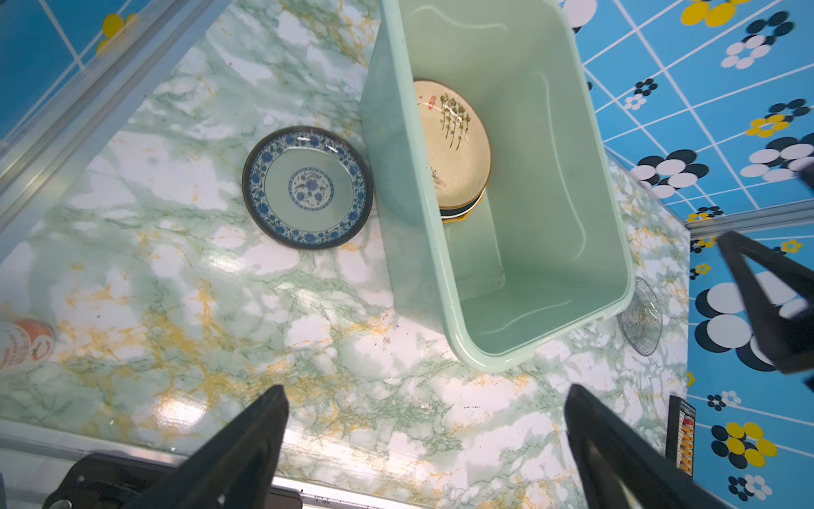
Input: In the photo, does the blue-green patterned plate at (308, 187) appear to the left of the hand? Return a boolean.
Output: True
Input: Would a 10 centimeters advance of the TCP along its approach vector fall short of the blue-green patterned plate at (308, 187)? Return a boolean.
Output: True
